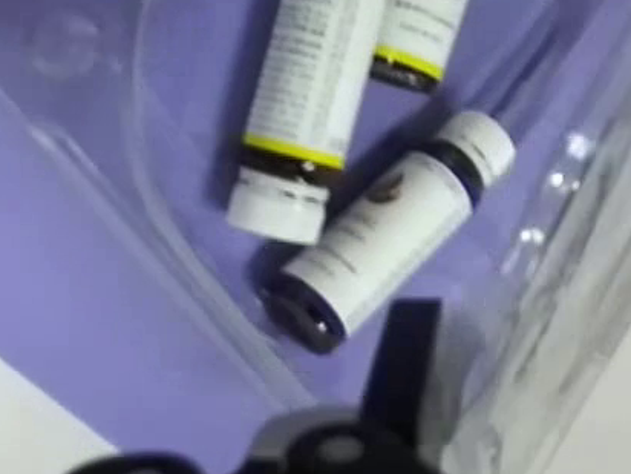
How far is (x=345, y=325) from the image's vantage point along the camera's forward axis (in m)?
0.287

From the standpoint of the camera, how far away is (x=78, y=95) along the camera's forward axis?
0.260m

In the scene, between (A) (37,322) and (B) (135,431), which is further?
(B) (135,431)

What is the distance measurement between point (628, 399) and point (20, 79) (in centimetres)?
27.0

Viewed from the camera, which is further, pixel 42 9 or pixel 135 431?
pixel 135 431

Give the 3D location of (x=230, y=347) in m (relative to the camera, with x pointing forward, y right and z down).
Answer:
(0.301, -0.021, 0.028)

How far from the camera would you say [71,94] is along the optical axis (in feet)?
0.849

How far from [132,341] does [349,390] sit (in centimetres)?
7.2

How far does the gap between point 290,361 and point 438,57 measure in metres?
0.092

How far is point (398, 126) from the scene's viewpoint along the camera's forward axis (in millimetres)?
313

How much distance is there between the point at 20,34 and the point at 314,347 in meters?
0.104

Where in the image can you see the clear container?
[58, 45]

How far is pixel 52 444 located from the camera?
0.277 metres

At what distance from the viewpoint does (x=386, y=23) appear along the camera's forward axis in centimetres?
28.2

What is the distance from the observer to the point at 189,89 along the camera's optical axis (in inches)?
10.87

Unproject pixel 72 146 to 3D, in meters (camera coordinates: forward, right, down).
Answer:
(0.262, -0.052, -0.020)

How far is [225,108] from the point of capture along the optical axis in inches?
11.13
